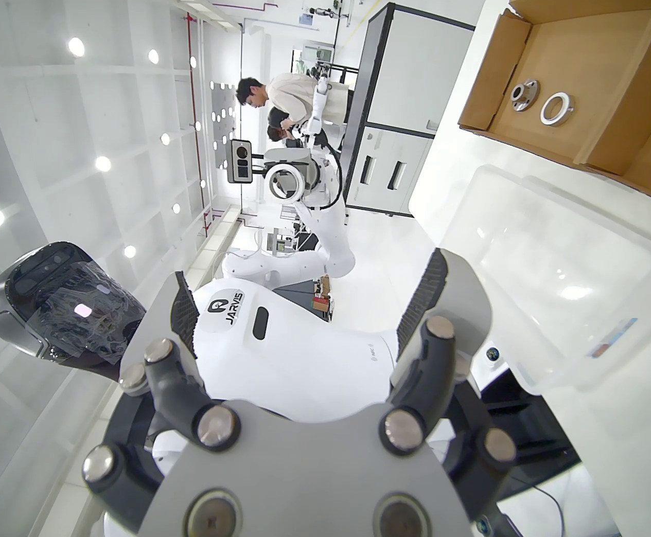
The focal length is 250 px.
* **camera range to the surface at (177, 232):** 17.2ft
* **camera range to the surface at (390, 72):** 2.7ft
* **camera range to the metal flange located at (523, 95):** 1.4ft
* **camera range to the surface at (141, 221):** 13.4ft
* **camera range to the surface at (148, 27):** 11.5ft
